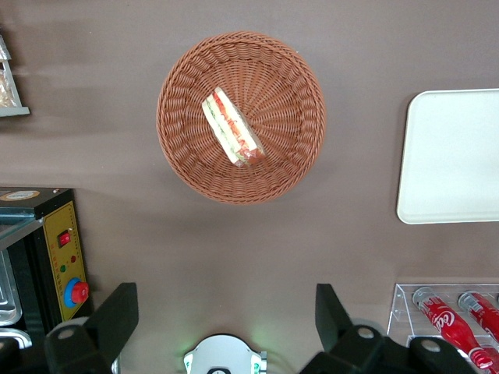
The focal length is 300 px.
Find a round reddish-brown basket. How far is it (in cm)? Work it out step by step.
Pixel: (288, 94)
Opposite edges: (240, 32), (240, 204)
Span in pixels = 204 − 32 = 172 px
Real span ≈ 29.1 cm
Distance = focal length × real span / span in pixels = 300 × 29.1 / 172 = 50.8 cm
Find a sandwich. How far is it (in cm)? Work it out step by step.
Pixel: (231, 128)
Opposite edges: (216, 137), (244, 119)
Span in pixels = √((244 − 216)² + (137 − 119)²) = 33 px
Real span ≈ 5.4 cm
Distance = focal length × real span / span in pixels = 300 × 5.4 / 33 = 49.1 cm
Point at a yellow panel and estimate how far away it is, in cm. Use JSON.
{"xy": [62, 249], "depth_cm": 57.7}
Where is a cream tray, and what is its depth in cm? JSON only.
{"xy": [452, 156], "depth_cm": 59.4}
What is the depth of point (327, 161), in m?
0.599
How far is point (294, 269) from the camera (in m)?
0.671
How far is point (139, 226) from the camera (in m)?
0.641
